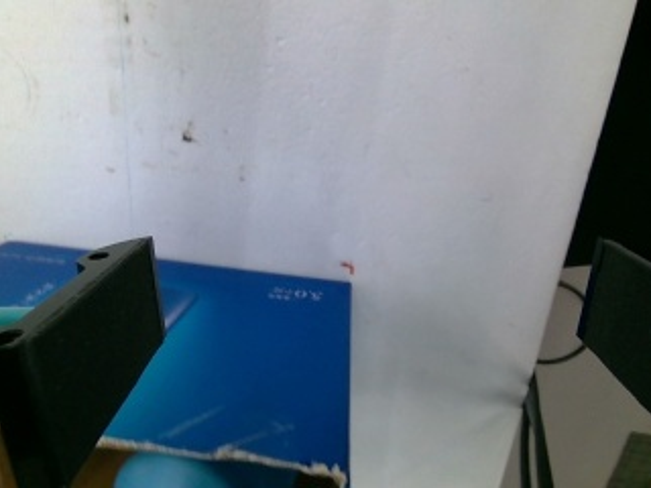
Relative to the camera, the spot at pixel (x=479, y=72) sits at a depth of 266 millimetres.
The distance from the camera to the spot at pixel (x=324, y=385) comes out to 204 millimetres.
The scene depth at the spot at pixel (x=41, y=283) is 258 millimetres.
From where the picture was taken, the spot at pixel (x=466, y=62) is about 265 millimetres away.
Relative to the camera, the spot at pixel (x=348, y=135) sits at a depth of 281 millimetres.
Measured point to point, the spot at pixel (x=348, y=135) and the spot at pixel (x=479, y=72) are 87 millimetres apart.
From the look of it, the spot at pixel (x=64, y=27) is 271 millimetres from the camera.
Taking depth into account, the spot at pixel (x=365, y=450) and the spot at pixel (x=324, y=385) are 184 millimetres apart.
